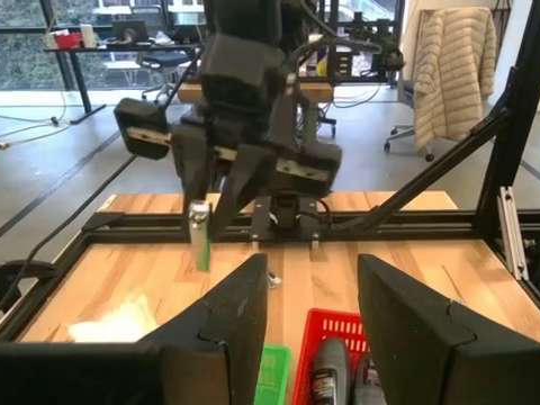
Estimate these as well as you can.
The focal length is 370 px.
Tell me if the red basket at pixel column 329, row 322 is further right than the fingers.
yes
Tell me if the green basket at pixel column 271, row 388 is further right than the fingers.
no
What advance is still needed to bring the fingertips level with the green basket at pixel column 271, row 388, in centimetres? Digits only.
18.2
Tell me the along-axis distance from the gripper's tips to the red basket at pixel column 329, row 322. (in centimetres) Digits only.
27.4
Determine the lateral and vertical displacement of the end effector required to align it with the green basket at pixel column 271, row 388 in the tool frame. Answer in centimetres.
left 2.4 / down 24.1
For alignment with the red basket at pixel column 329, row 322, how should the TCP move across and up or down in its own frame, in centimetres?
right 4.3 / down 23.1
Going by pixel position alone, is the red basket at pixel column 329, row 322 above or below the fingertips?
below
